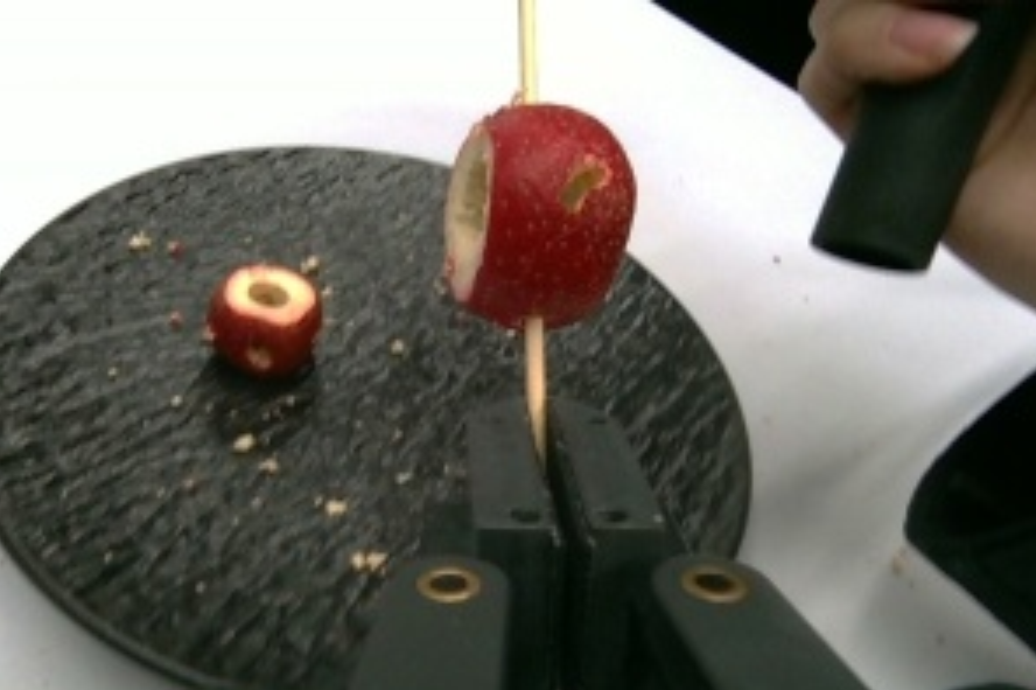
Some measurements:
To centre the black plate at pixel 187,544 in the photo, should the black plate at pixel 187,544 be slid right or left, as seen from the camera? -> right
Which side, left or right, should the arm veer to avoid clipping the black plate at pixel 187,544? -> right
